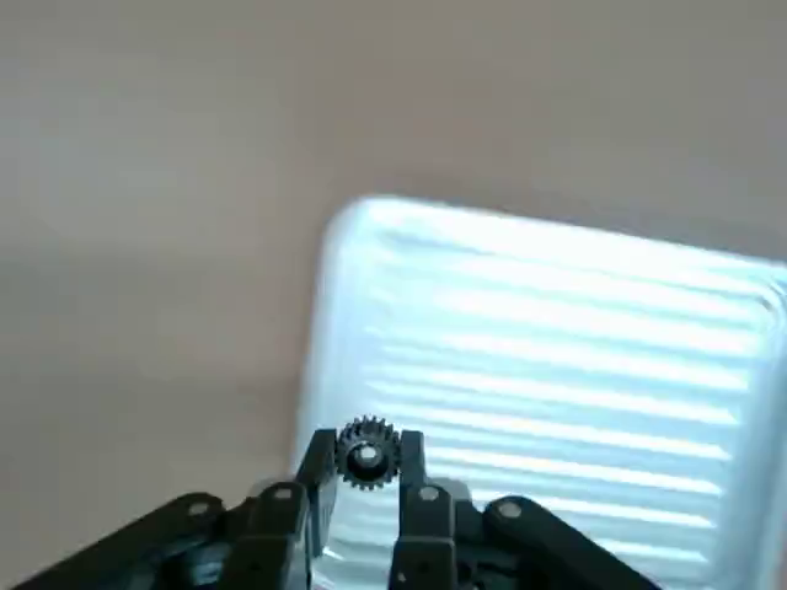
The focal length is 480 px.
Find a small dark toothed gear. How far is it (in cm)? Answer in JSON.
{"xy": [367, 443], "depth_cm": 15.4}
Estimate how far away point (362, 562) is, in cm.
24.5
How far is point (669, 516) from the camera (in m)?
0.258
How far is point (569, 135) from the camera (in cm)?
24.1
